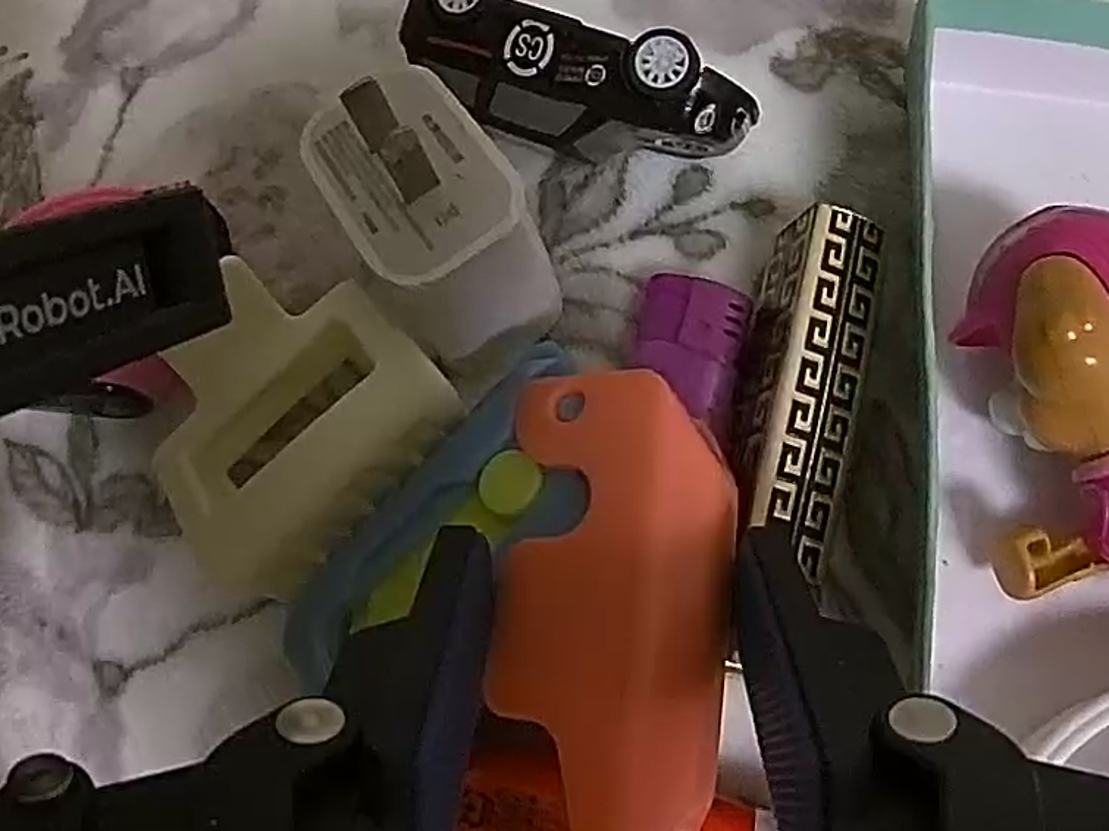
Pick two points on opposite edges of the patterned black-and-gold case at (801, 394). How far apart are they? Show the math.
Physical size ≈ 2.0 cm
Opposite edges: (741, 384), (856, 404)
Apparent size = √((856 − 741)² + (404 − 384)²) = 117 px
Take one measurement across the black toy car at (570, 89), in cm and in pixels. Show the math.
Physical size ≈ 2.5 cm
Opposite edges: (551, 149), (592, 26)
Apparent size = √((592 − 551)² + (149 − 26)²) = 130 px
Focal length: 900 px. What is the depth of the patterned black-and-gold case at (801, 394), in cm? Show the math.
Depth = focal length × physical size / apparent size = 900 × 2.0 / 117 = 15.4 cm
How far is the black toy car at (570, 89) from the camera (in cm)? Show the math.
Depth = focal length × physical size / apparent size = 900 × 2.5 / 130 = 17.3 cm
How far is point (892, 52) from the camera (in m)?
0.189
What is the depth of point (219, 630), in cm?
15.4
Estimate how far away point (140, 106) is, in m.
0.207
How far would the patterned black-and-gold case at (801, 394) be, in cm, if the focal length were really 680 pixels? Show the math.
Depth = focal length × physical size / apparent size = 680 × 2.0 / 117 = 11.6 cm
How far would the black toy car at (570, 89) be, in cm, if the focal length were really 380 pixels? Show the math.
Depth = focal length × physical size / apparent size = 380 × 2.5 / 130 = 7.3 cm
